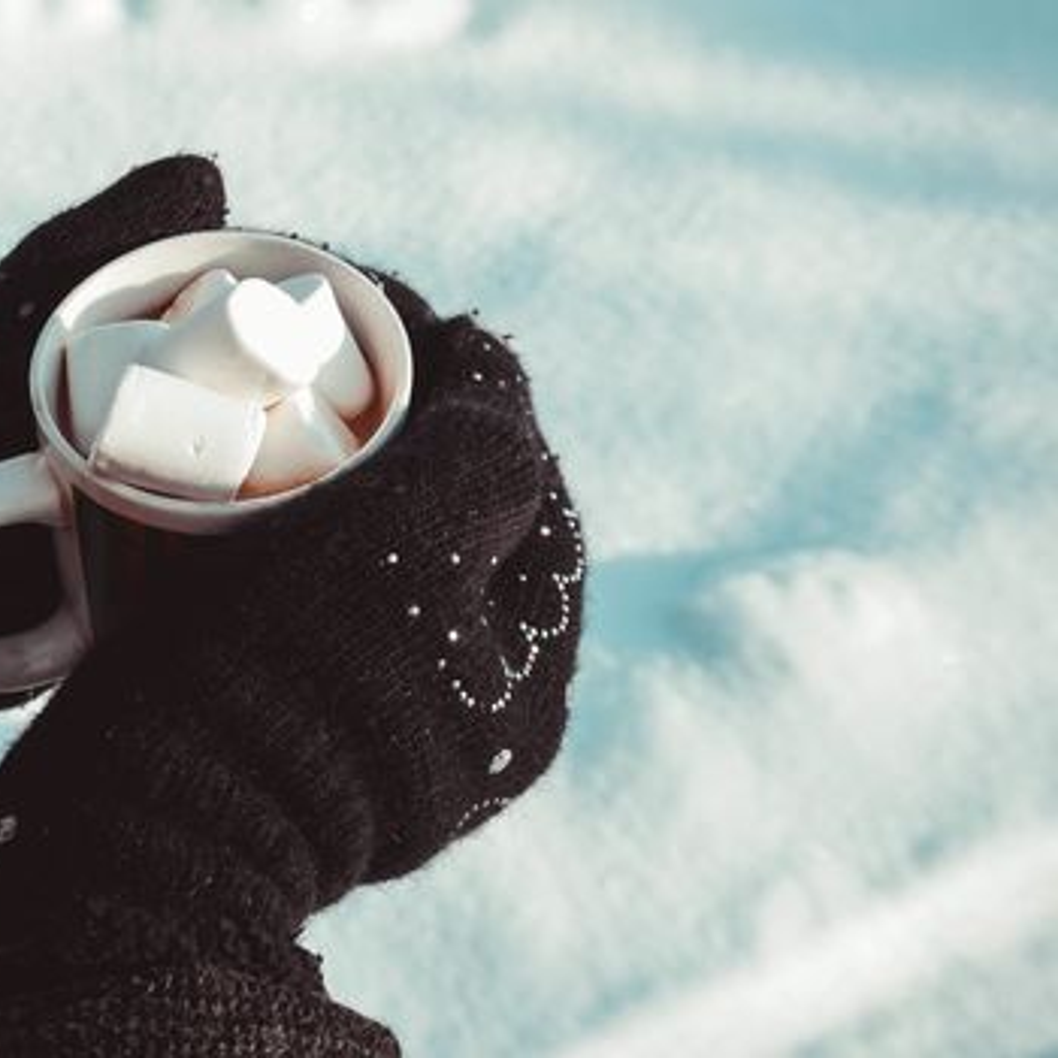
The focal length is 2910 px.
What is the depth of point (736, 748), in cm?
92.7
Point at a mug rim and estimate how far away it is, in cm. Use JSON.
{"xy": [194, 267], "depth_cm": 64.8}
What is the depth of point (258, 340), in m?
0.594
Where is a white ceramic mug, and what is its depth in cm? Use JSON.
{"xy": [101, 503], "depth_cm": 61.5}
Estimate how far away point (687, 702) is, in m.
0.942
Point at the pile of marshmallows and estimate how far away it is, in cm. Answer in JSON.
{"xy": [222, 388], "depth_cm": 60.1}
